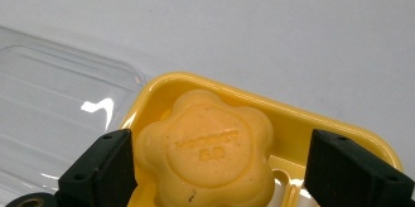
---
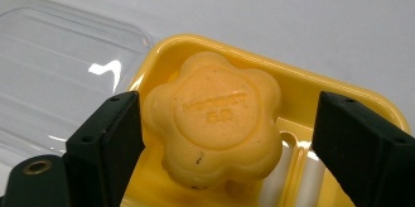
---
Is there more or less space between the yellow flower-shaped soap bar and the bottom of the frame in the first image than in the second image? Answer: less
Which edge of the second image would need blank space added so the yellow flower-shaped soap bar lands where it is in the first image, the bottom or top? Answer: top
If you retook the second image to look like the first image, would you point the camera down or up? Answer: up
